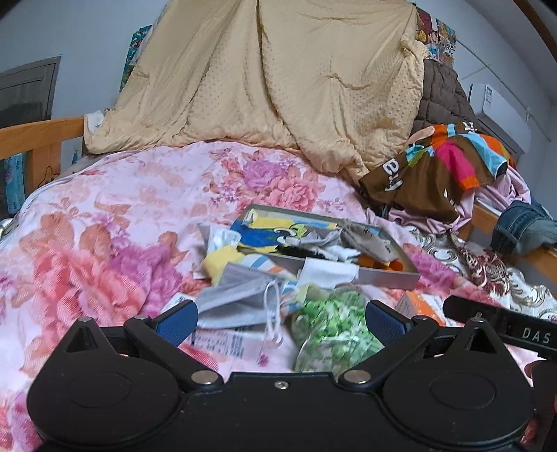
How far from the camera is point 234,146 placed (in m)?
0.750

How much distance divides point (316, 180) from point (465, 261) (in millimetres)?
495

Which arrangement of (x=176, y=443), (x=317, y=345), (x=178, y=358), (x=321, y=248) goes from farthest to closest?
(x=321, y=248)
(x=317, y=345)
(x=178, y=358)
(x=176, y=443)

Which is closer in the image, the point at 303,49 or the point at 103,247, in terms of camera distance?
the point at 103,247

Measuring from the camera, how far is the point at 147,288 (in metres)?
0.280

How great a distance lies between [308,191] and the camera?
752 mm

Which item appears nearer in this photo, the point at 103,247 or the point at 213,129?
the point at 103,247

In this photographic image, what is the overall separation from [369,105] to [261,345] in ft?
3.217

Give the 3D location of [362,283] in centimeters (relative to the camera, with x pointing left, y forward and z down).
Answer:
(-14.1, 43.4, 7.7)

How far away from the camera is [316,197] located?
0.748 metres

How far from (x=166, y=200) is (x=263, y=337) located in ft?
1.130

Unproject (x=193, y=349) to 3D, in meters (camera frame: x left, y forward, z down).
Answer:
(0.086, 0.228, 0.107)

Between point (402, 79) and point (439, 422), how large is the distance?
3.431 feet

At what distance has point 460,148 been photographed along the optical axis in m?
0.613

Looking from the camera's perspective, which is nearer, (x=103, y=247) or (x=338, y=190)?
(x=103, y=247)

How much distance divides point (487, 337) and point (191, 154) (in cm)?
75.4

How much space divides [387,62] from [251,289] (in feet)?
3.628

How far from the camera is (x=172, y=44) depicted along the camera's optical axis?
82.8 cm

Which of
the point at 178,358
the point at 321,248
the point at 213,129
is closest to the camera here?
the point at 178,358

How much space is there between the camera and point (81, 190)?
0.977 ft

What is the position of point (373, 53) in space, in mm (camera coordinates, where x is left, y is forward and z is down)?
(-431, 931, -872)

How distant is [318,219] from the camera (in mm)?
661

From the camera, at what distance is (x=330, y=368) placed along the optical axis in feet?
0.814
